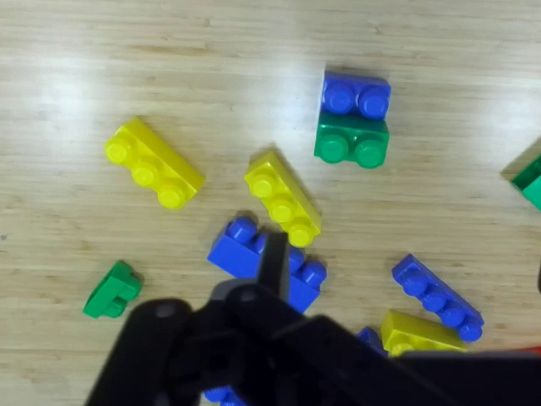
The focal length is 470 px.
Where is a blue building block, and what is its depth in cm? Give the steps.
Pixel: (423, 285)
Edges: (398, 264), (480, 335)
Apparent span = √((480 − 398)² + (335 − 264)²) = 108 px
True span ≈ 12.6 cm
Distance from the camera = focal length × true span ÷ apparent span = 470 × 12.6 ÷ 108 = 54.8 cm
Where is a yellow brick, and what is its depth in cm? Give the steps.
Pixel: (136, 148)
Edges: (117, 132), (190, 198)
Apparent span = √((190 − 117)² + (198 − 132)²) = 98 px
True span ≈ 9.2 cm
Distance from the camera = focal length × true span ÷ apparent span = 470 × 9.2 ÷ 98 = 44.1 cm
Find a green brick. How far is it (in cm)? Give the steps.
Pixel: (352, 136)
Edges: (316, 136), (387, 145)
Apparent span = √((387 − 316)² + (145 − 136)²) = 72 px
True span ≈ 6.1 cm
Distance from the camera = focal length × true span ÷ apparent span = 470 × 6.1 ÷ 72 = 39.8 cm
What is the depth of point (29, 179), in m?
0.498
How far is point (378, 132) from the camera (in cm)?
40.1
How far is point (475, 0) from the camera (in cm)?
43.7
